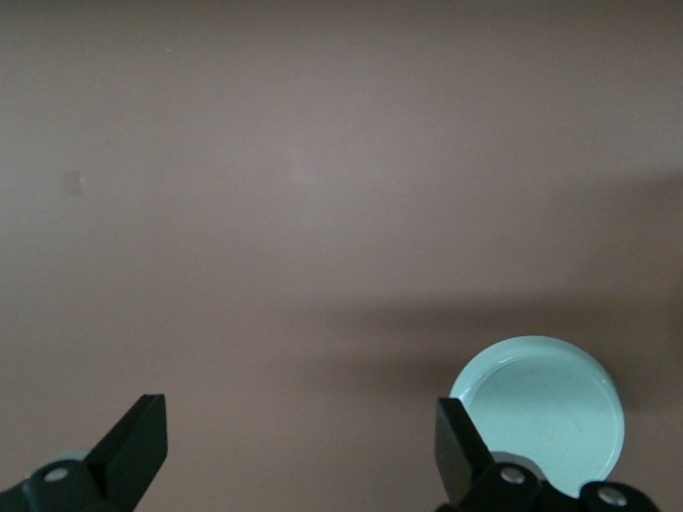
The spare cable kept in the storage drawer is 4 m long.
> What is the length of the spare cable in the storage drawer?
4 m
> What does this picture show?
A pale, plain surface with a round light turquoise dish at the lower right, partly hidden by one of two black gripper fingers.
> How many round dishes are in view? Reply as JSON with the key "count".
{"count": 1}
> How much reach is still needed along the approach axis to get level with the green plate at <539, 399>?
That'd be 289 mm.
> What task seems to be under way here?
The gripper seems to be reaching for or handling a dish.
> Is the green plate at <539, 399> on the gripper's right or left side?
Right, I think.
